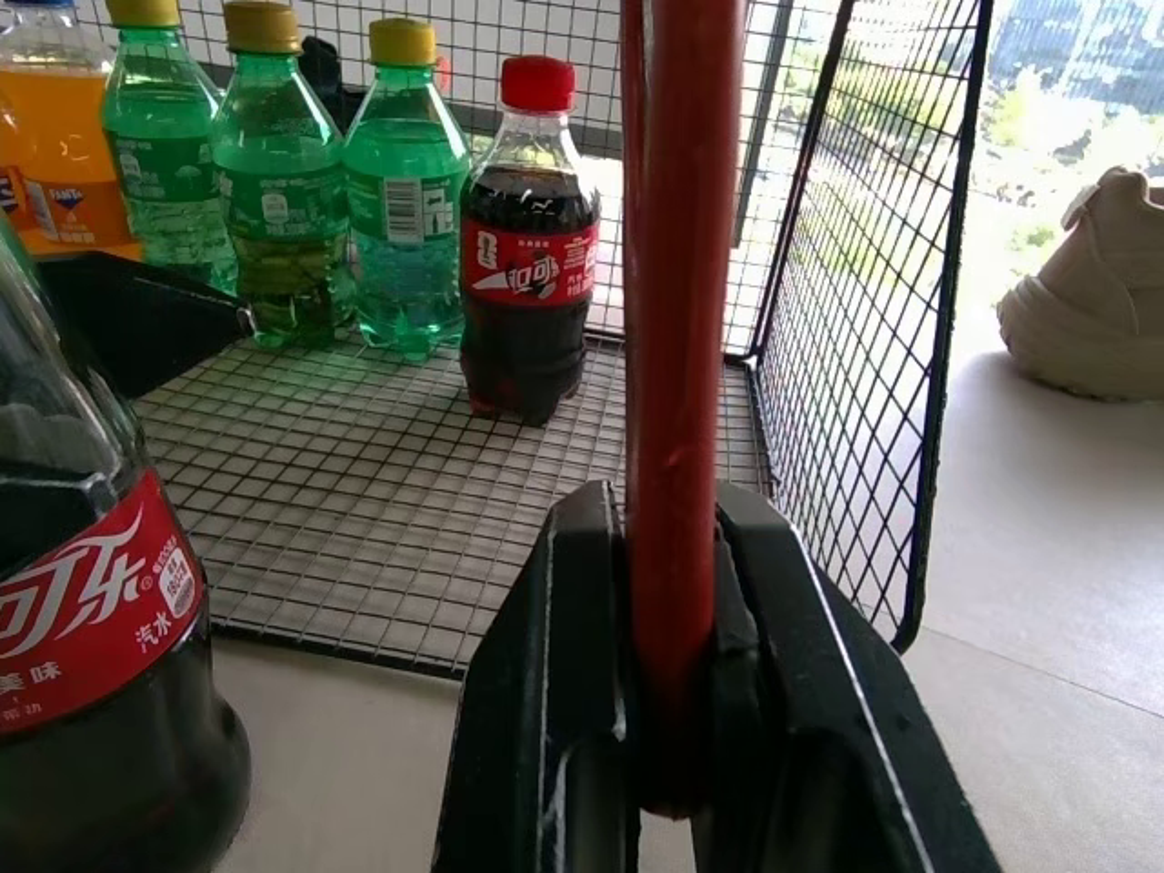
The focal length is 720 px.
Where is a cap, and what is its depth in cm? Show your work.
Pixel: (535, 82)
Edges: (501, 84), (573, 84)
Size in the image = 573 − 501 = 72 px
True size ≈ 2.8 cm
Distance = focal length × true size ÷ size in the image = 720 × 2.8 ÷ 72 = 28.0 cm
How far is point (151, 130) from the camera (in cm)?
32.1
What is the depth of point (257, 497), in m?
0.272
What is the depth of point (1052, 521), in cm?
32.6
